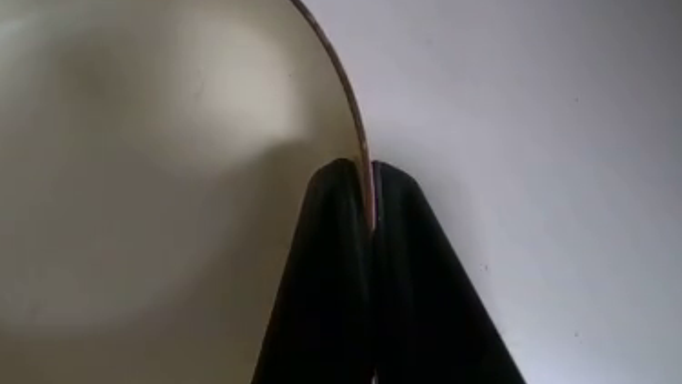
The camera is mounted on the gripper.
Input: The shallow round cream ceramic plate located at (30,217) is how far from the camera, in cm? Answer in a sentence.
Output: The shallow round cream ceramic plate located at (30,217) sits 15.7 cm from the camera.
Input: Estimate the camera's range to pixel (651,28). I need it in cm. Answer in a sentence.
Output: The estimated depth of pixel (651,28) from the camera is 16.5 cm.
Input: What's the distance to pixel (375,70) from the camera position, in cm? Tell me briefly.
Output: Pixel (375,70) appears at a camera distance of 16.9 cm.
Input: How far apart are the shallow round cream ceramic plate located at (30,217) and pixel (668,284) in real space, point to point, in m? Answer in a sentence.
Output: The distance separating the shallow round cream ceramic plate located at (30,217) and pixel (668,284) is roughly 0.168 m.
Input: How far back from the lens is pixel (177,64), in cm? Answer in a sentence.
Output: From where the picture was taken, pixel (177,64) is about 15.3 cm away.
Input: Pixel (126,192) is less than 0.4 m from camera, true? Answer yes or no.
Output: Yes
